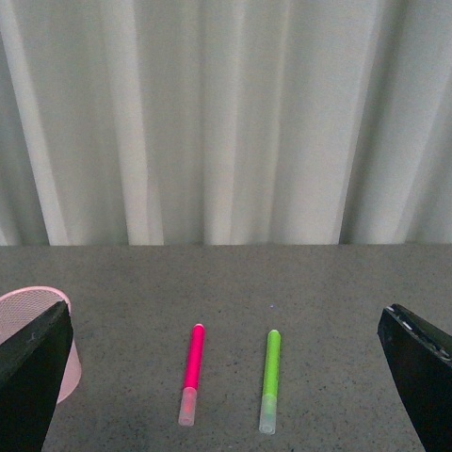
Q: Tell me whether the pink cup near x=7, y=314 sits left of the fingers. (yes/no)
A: yes
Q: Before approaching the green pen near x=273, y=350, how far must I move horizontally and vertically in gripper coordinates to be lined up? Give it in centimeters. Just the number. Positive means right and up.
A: [+9.2, -27.5]
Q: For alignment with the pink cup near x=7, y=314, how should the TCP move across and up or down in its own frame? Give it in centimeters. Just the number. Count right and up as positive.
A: [-20.2, -20.7]
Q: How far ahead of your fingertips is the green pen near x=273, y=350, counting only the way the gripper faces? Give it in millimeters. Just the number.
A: 236
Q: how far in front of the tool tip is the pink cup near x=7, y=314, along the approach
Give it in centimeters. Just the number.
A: 22.2
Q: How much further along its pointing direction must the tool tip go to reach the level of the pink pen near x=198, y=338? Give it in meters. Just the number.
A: 0.257
